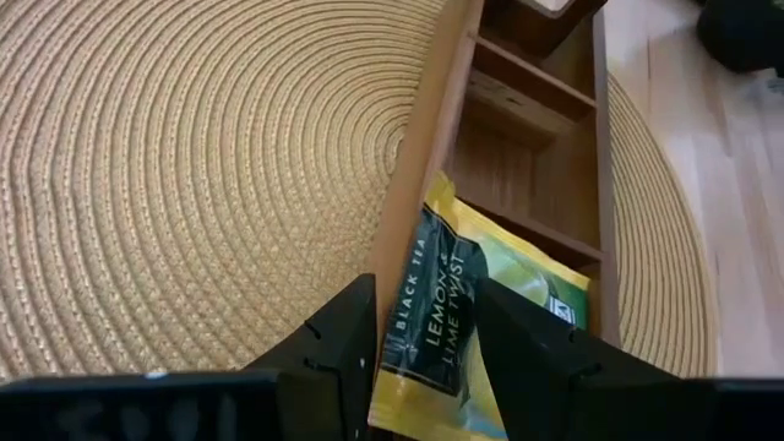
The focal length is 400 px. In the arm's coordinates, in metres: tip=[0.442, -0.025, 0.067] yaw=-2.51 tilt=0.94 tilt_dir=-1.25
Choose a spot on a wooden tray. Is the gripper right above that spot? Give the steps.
Wooden tray: at (539, 147)
Spot straight below the gripper: (432, 293)
Offset right in the picture: about 0.079 m
Offset up in the picture: about 0.097 m
Picture right, in the arm's axes = (cos(yaw), sin(yaw)) = (cos(-2.51), sin(-2.51)) = (-0.807, -0.590)
Picture up, in the arm's axes = (-sin(yaw), cos(yaw)) = (0.590, -0.807)
Move = offset right * picture right + offset up * picture up = 0.079 * (-0.807, -0.590) + 0.097 * (0.590, -0.807) = (-0.007, -0.125) m
New position = tip + move = (0.442, -0.025) + (-0.007, -0.125) = (0.435, -0.150) m
Distance to move = sqrt((-0.007)^2 + (-0.125)^2) = 0.125 m
Lined up (within 0.02 m)? 0.125 >= 0.02, so no
